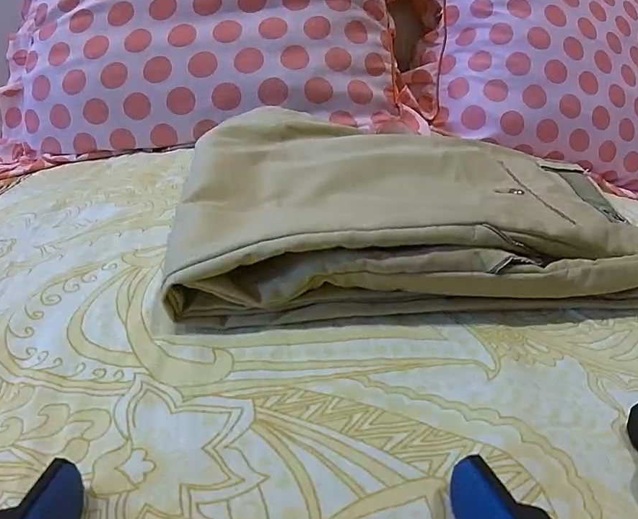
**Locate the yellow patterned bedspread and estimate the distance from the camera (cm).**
(197, 419), 13 cm

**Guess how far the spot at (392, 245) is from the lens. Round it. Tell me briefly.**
Estimated at 18 cm.

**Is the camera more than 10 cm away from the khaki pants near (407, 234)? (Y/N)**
Y

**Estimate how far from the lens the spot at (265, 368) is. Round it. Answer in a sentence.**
I'd say 15 cm.

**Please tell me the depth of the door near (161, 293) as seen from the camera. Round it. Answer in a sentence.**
I don't see any door in this image.

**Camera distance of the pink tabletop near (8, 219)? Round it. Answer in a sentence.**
No pink tabletop in view, so I can't say.

